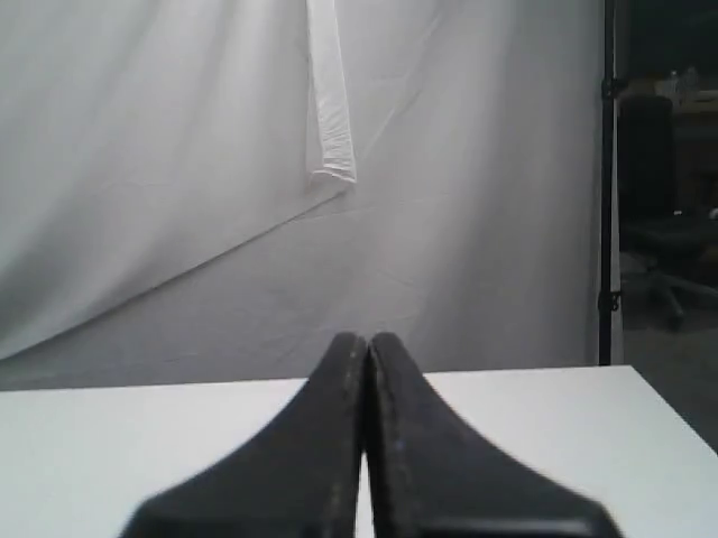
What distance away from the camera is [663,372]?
239.6cm

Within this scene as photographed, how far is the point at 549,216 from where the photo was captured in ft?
3.78

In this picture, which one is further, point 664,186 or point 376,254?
point 664,186

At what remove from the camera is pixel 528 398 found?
63.3cm

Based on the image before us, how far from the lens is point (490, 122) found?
3.672ft

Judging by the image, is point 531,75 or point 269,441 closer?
point 269,441

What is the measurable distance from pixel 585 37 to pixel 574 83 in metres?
0.09

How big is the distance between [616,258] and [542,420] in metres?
0.67

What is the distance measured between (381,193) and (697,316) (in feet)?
8.52

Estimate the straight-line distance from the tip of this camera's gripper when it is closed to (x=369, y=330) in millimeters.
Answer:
1076

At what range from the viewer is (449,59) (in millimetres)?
1095

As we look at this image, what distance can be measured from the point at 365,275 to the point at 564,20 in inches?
25.12

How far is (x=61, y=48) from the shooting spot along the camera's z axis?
106.4 cm

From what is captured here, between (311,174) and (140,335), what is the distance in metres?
0.50

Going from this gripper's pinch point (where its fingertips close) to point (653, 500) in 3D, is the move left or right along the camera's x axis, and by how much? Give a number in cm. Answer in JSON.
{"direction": "right", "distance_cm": 24.0}

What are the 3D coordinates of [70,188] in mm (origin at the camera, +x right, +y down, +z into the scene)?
(-574, -116, 1112)

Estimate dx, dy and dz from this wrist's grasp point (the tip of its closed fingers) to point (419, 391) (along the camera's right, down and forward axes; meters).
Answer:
(0.008, -0.011, -0.032)

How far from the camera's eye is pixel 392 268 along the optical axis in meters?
1.16

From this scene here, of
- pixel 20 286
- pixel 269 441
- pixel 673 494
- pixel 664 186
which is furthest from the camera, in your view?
pixel 664 186

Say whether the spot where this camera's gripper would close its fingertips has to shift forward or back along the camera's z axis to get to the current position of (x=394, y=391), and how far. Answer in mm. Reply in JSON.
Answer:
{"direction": "back", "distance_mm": 31}

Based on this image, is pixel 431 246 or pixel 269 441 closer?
pixel 269 441

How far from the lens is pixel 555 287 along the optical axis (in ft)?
3.85

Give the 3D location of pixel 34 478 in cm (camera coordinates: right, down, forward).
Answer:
(-31.4, 22.4, 54.0)

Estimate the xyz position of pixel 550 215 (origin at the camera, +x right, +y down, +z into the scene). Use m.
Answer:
(0.399, -0.065, 1.153)

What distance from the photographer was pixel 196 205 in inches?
44.31

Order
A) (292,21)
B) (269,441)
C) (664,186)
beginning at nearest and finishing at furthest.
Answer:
(269,441) → (292,21) → (664,186)

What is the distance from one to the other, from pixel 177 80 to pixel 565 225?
2.735 feet
